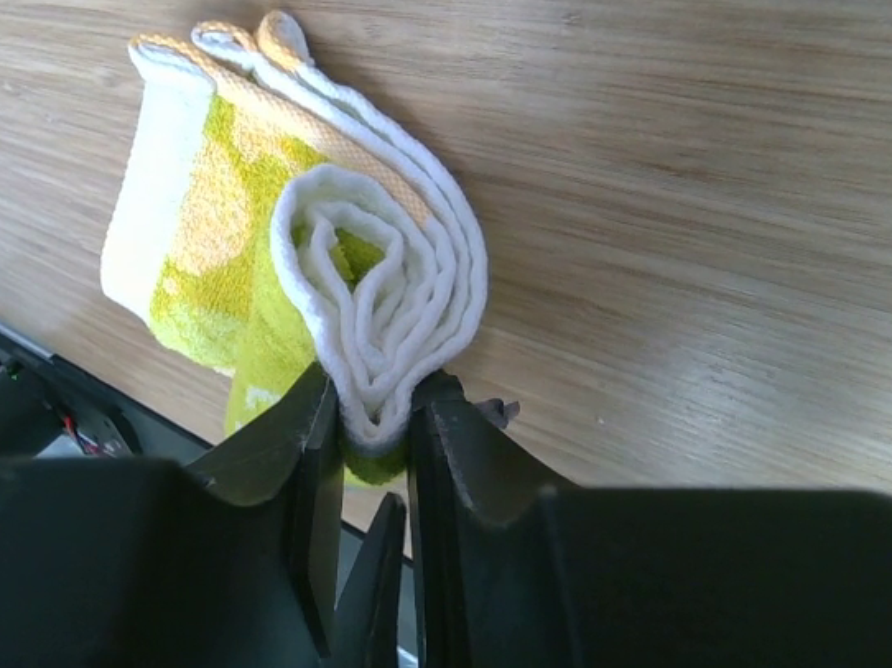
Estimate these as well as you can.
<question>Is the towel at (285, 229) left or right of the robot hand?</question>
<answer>Going by the photo, left.</answer>
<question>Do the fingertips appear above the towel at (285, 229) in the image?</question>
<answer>No.</answer>
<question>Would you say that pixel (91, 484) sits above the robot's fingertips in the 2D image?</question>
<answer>No.</answer>
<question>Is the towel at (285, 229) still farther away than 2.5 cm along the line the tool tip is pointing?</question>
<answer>No.</answer>
